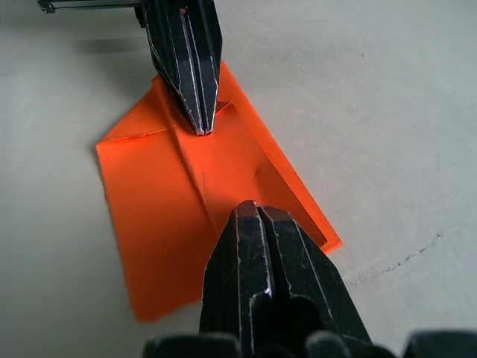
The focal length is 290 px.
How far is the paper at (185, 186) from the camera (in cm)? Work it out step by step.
True size ≈ 7.0 cm
Endpoints: (111, 216), (279, 150)
Size in the image = √((279 - 111)² + (216 - 150)²) = 180 px
Distance from the camera = focal length · true size / size in the image = 290 · 7.0 / 180 = 11.3 cm
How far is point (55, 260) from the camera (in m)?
0.091
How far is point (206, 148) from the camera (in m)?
0.120
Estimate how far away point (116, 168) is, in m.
0.112
